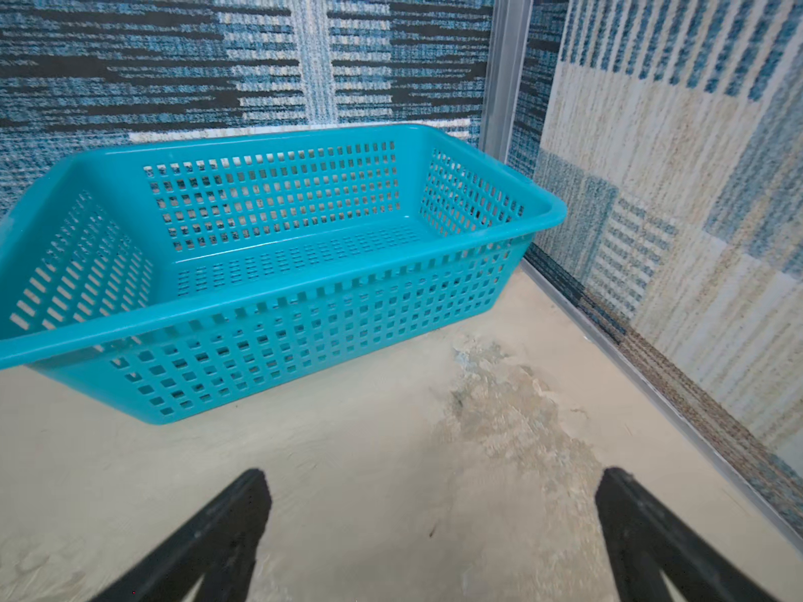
What advance is still needed to bring the fingertips level with the teal plastic basket at (188, 272)? Answer: approximately 25.9 centimetres
How far must the arm move sideways so the gripper is aligned with the teal plastic basket at (188, 272)? Answer: left by 25.3 centimetres
